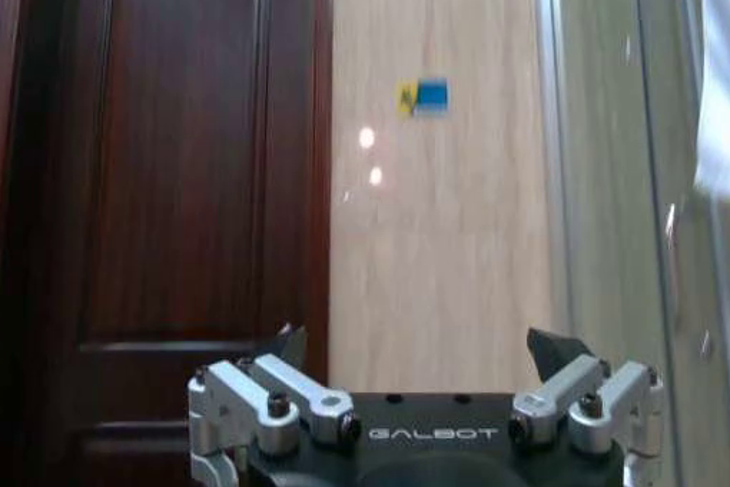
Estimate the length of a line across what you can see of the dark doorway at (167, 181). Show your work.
Physical size ≈ 71.7 cm
Edges: (8, 168), (315, 194)
Size in pixels = sqrt((315 - 8)^2 + (194 - 168)^2) = 308 px
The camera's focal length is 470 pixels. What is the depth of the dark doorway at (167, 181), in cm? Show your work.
Distance = focal length * physical size / size in pixels = 470 * 71.7 / 308 = 109.4 cm
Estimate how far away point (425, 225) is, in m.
1.067
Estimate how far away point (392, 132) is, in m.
1.103
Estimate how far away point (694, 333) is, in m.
0.617
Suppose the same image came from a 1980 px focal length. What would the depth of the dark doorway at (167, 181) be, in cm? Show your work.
Distance = focal length * physical size / size in pixels = 1980 * 71.7 / 308 = 460.9 cm
